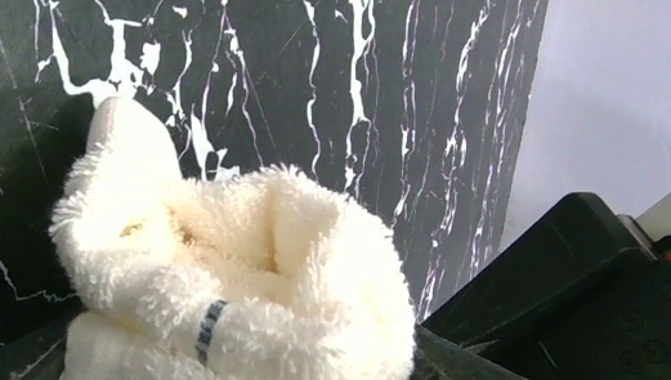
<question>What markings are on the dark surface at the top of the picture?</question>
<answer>It has jagged, branching white streaks running across it.</answer>
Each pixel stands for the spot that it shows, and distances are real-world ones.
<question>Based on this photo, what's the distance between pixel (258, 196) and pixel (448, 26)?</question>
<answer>25.8cm</answer>
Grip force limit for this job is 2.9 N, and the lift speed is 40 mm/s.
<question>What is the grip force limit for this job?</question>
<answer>2.9 N</answer>
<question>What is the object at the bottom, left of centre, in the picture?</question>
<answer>A fluffy cream-white towel</answer>
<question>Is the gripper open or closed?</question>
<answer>Can't tell from this view</answer>
